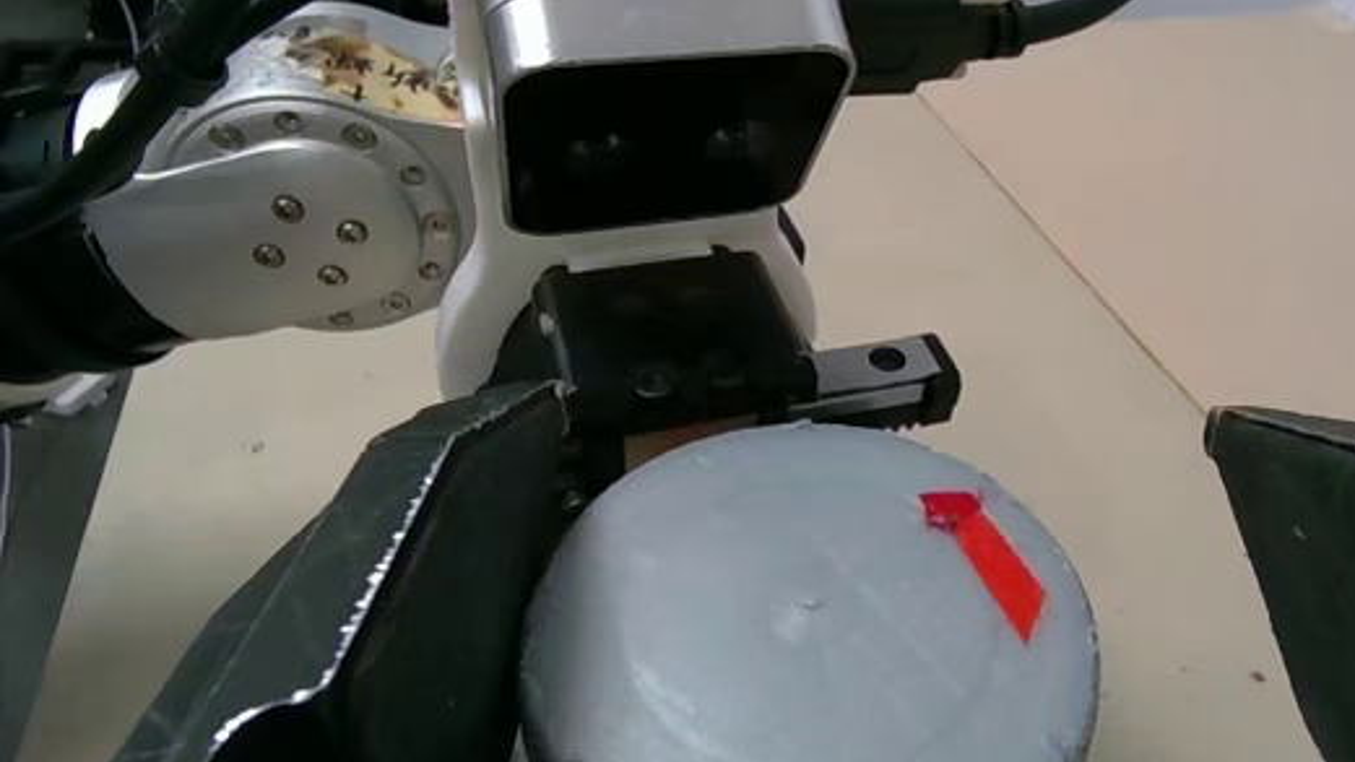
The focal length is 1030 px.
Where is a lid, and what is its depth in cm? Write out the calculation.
Location: (810, 643)
Endpoints: (535, 603), (1097, 693)
Size in the image = sqrt((1097 - 535)^2 + (693 - 603)^2) = 569 px
Actual size ≈ 4.6 cm
Distance = focal length * actual size / size in the image = 1030 * 4.6 / 569 = 8.3 cm
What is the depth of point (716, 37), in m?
0.116
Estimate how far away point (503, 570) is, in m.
0.077
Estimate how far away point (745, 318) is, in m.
0.150
